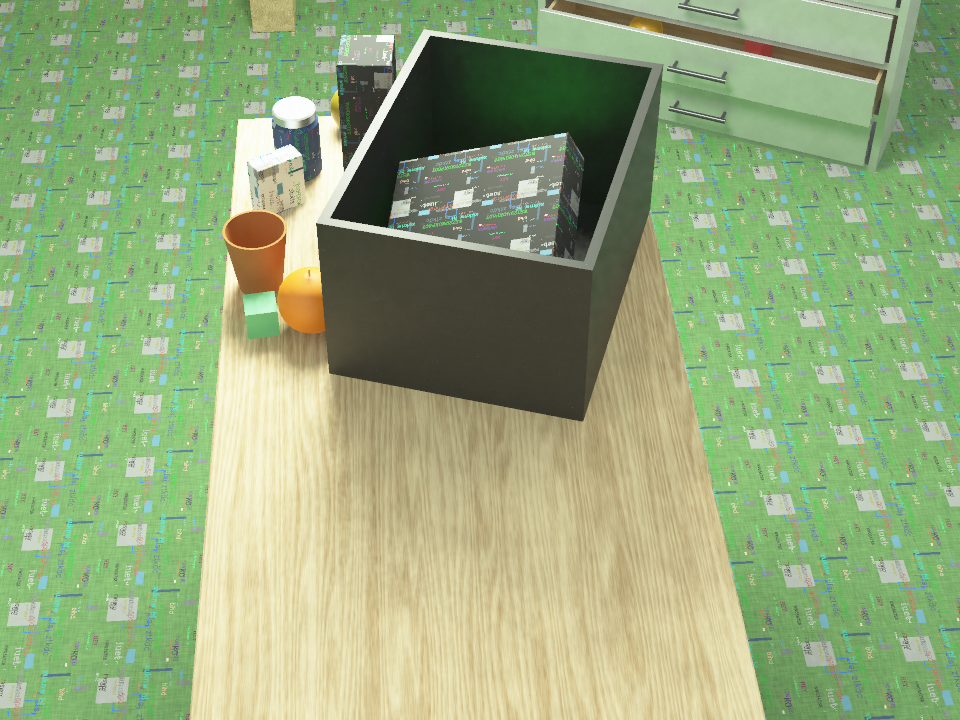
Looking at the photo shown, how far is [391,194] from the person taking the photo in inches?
76.58

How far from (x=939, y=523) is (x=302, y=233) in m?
1.258

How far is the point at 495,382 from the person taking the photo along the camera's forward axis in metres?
1.803

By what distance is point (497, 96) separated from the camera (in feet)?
6.631

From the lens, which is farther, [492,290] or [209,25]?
[209,25]

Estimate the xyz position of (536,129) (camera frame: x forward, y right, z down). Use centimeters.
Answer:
(203.9, 7.1, -29.1)

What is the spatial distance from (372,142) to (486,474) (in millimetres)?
399

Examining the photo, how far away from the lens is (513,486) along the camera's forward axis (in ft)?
5.702

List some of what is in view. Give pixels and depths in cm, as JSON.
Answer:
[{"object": "cup", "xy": [257, 249], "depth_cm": 189.9}, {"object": "cube", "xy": [261, 315], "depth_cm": 188.8}]

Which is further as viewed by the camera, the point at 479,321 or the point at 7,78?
the point at 7,78

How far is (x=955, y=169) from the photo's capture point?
3421 millimetres

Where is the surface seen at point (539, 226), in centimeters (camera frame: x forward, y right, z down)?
(176.5, 6.5, -14.6)

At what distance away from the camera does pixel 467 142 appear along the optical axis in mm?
2081

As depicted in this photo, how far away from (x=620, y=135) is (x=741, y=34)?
1419 mm

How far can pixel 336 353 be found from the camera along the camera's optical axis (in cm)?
184.0

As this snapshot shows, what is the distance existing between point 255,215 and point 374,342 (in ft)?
0.858

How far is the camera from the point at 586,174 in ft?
6.775

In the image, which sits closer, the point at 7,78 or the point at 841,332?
the point at 841,332
